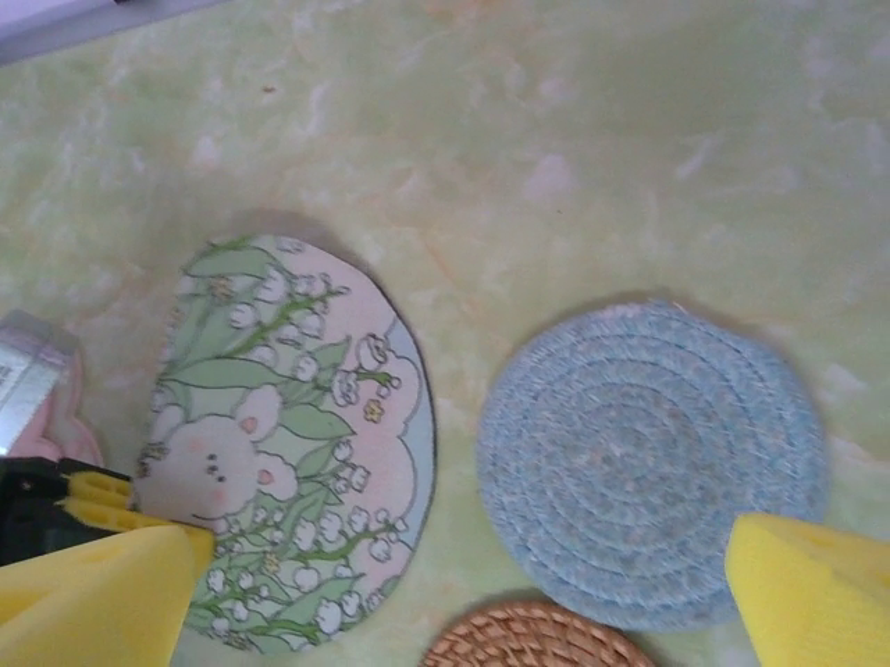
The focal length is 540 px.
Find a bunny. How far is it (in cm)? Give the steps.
Location: (212, 468)
Opposite edges: (202, 417), (225, 526)
Size in pixels = sqrt((225 - 202)**2 + (526 - 417)**2) = 111 px
Physical size ~ 5.1 cm
Distance = focal length * physical size / size in pixels = 540 * 5.1 / 111 = 24.8 cm
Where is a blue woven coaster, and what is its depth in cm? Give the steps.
Location: (641, 424)
Opposite edges: (537, 583), (753, 342)
Size in pixels = sqrt((753 - 537)**2 + (583 - 342)**2) = 324 px
Physical size ~ 10.6 cm
Distance = focal length * physical size / size in pixels = 540 * 10.6 / 324 = 17.7 cm
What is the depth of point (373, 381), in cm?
22.4
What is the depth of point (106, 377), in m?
0.289
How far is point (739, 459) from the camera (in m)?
0.166
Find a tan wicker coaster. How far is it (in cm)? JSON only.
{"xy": [511, 632], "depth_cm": 18.6}
